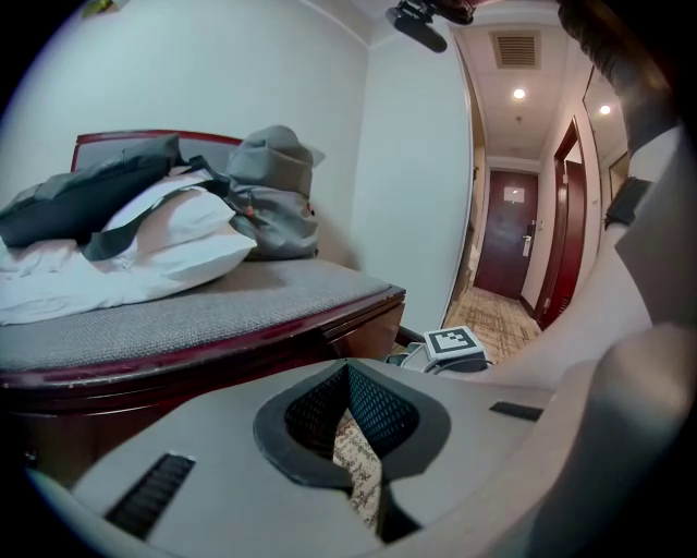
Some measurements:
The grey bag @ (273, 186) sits 0.362 metres from the camera.
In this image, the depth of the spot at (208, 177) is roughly 0.296 metres.
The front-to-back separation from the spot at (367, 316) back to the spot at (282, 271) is 0.053 metres.
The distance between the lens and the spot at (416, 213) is 0.744 metres.
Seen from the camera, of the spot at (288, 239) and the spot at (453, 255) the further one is the spot at (453, 255).
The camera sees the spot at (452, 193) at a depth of 0.613 metres.
